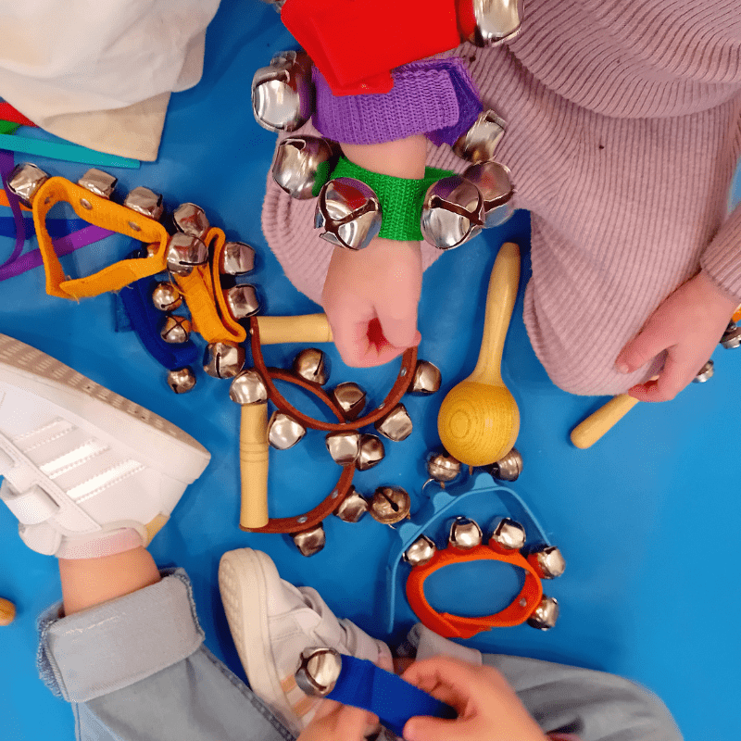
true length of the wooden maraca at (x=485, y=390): 0.170 m
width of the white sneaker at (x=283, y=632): 0.076 m
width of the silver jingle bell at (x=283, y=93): 0.033 m
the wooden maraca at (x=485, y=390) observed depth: 0.658 m
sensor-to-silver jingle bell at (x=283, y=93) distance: 0.450 m
